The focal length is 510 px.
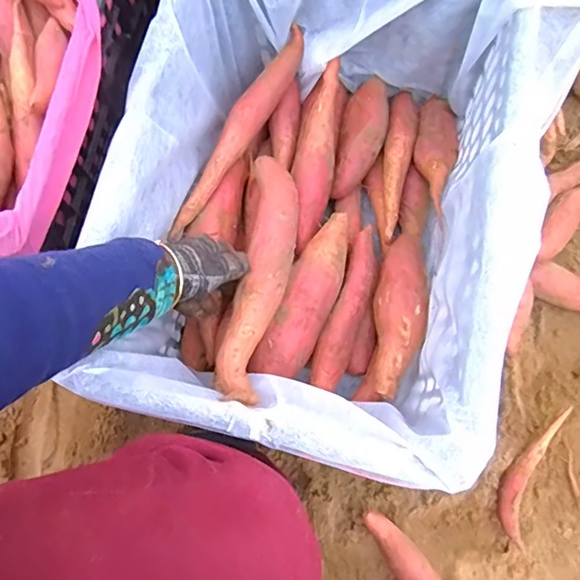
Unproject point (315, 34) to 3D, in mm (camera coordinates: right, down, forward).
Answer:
(30, -314, 638)

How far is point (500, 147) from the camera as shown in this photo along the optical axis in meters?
0.433

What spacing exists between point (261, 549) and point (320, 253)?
366mm

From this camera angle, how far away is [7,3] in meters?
0.463

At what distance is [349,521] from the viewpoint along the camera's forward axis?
2.067 ft

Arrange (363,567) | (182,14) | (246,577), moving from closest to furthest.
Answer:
(246,577)
(182,14)
(363,567)

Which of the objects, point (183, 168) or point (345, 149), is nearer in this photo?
point (183, 168)

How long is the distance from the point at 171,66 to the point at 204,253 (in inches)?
7.61

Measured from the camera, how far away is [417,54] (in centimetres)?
61.1

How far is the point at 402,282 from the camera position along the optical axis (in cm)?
58.1

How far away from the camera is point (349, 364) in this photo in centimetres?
61.0

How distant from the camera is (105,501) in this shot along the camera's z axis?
28.4 centimetres

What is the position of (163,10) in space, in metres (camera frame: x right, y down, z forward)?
(-0.126, -0.276, 0.503)

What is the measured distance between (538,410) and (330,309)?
1.037ft

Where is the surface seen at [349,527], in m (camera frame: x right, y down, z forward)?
(0.071, 0.290, 0.629)

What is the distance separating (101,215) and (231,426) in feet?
0.731

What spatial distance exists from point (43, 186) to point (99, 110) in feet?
0.583

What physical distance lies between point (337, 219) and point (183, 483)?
39.3 centimetres

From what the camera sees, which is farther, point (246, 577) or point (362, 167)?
point (362, 167)

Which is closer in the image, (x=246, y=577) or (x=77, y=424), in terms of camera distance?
(x=246, y=577)

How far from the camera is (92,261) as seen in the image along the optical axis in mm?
370

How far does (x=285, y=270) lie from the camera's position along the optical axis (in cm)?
54.6

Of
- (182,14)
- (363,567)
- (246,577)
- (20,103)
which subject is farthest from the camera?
(363,567)
